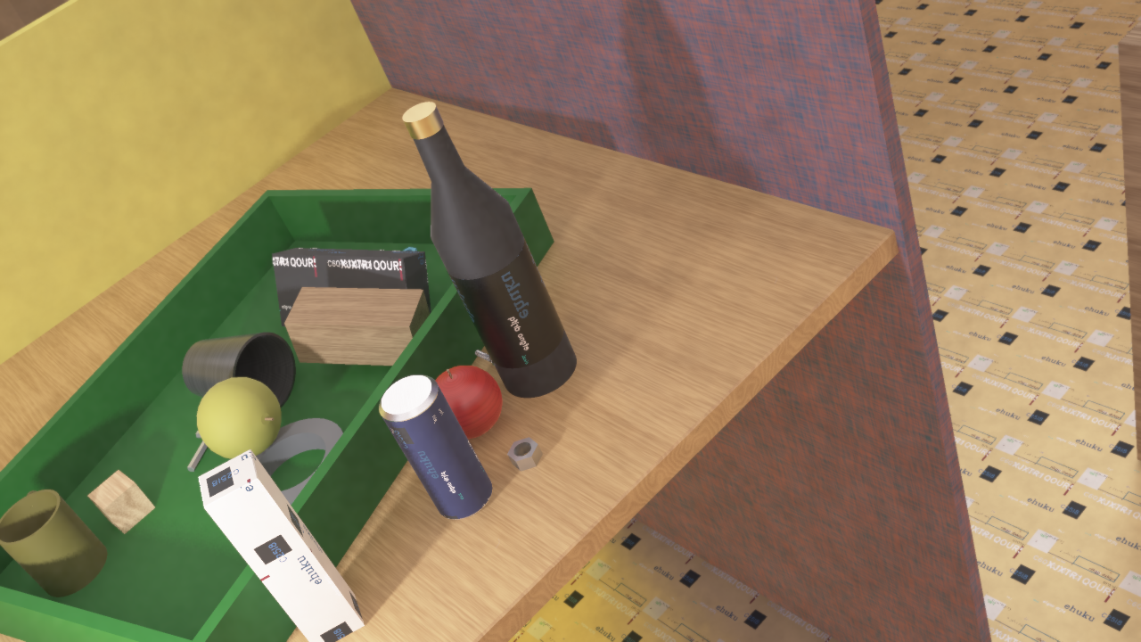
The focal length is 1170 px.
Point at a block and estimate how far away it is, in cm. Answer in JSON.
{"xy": [121, 501], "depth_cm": 115.6}
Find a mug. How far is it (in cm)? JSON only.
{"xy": [53, 547], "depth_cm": 109.3}
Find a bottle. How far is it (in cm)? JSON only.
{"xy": [491, 266], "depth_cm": 102.9}
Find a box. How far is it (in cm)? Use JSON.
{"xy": [280, 548], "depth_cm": 90.3}
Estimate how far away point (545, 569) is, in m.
0.958
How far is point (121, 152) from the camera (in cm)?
154.4
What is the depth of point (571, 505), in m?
1.003
